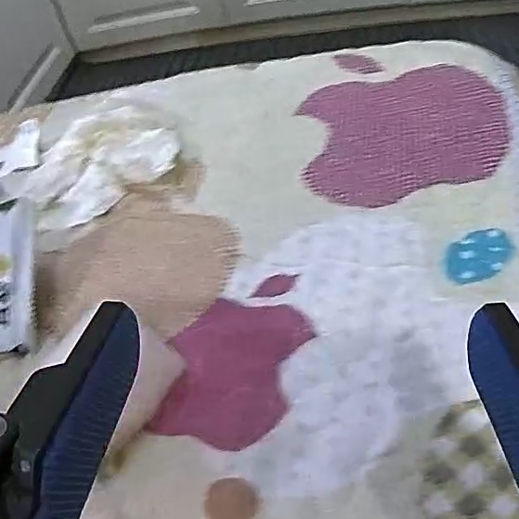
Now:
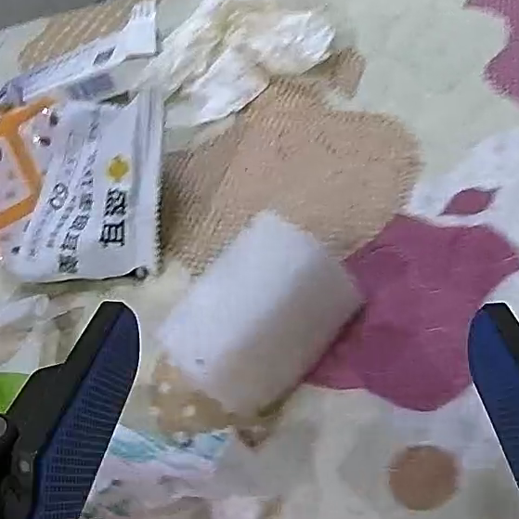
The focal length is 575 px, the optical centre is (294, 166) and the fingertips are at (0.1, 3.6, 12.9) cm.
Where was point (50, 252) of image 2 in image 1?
out of view
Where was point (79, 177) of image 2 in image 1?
out of view
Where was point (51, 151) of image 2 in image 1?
out of view
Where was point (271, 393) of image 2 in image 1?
[117, 440]
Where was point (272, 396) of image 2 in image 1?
[118, 442]
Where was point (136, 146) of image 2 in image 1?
[14, 247]
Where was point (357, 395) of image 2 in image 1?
[182, 440]
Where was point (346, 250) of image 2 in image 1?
[176, 328]
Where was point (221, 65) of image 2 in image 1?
[88, 177]
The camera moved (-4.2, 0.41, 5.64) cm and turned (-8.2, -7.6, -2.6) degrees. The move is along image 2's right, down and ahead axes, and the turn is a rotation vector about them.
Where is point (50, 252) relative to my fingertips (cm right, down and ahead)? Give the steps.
Same point in image 1: out of view, so can't triangulate
Estimated depth ≈ 23.1 cm
Right of the camera ≈ -10.5 cm
Down from the camera ≈ 3.7 cm
From the fingertips = (right, down, depth) − fingertips = (-10.5, 3.7, 23.1) − (0.1, 3.6, 12.9) = (-10.6, 0.1, 10.2) cm
Between the fingers? no
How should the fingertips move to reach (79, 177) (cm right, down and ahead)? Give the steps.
Same point in image 1: out of view, so can't triangulate
Estimated depth ≈ 24.7 cm
Right of the camera ≈ -9.7 cm
Down from the camera ≈ 0.5 cm
From the fingertips = (right, down, depth) − fingertips = (-9.7, 0.5, 24.7) − (0.1, 3.6, 12.9) = (-9.8, -3.1, 11.8) cm
Between the fingers? no
